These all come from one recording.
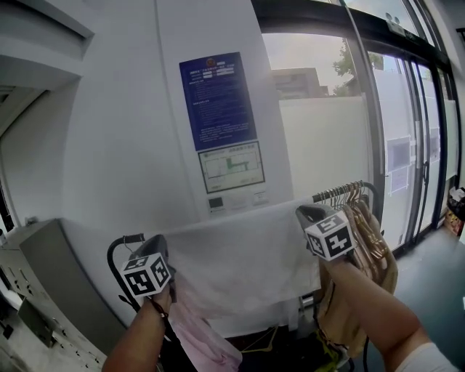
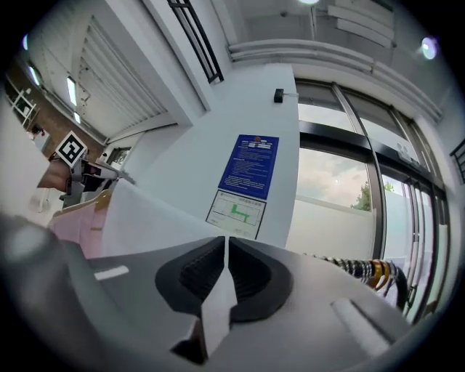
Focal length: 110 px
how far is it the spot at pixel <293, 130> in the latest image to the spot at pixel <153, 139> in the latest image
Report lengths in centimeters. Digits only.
173.8
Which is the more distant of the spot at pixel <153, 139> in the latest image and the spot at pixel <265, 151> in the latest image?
spot at pixel <153, 139> in the latest image
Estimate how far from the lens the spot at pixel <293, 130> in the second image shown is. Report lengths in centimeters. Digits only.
69.0
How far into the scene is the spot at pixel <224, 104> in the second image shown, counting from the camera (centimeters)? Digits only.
111.4
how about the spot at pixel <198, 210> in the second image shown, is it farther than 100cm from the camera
Nope
